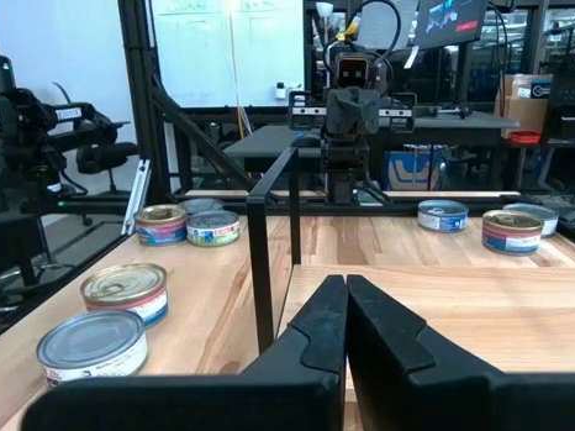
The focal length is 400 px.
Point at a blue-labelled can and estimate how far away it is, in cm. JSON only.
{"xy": [442, 214], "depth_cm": 68.1}
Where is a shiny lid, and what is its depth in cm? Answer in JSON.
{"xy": [96, 335], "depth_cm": 35.7}
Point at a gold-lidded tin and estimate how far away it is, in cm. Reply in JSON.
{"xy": [510, 227], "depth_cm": 58.2}
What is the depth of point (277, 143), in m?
1.197
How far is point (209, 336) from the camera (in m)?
0.408
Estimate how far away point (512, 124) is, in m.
1.007
